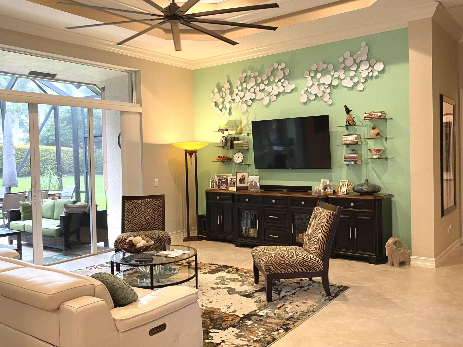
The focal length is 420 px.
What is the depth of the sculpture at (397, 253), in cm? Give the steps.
Opposite edges: (397, 237), (397, 267)
Actual size ~ 39.3 cm
Size in the image = 267 - 237 = 30 px
Depth = focal length * actual size / size in the image = 420 * 39.3 / 30 = 550.2 cm
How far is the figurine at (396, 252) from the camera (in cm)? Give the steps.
Opposite edges: (397, 237), (397, 267)
Actual size ~ 39.4 cm
Size in the image = 267 - 237 = 30 px
Depth = focal length * actual size / size in the image = 420 * 39.4 / 30 = 551.6 cm
